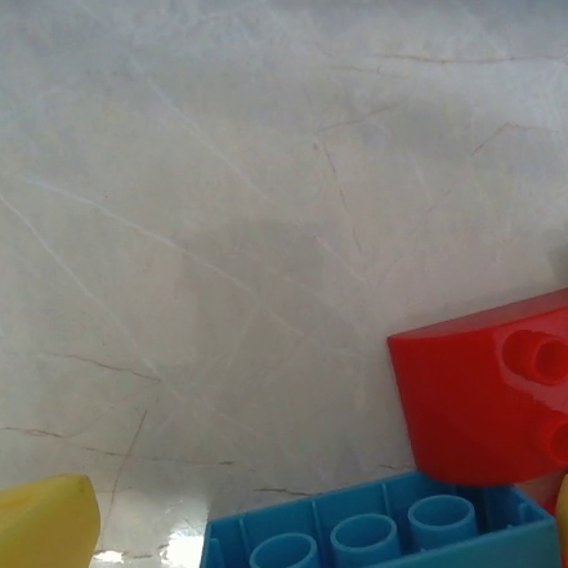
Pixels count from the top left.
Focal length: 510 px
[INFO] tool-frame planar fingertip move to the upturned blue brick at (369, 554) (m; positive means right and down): +0.007, +0.004
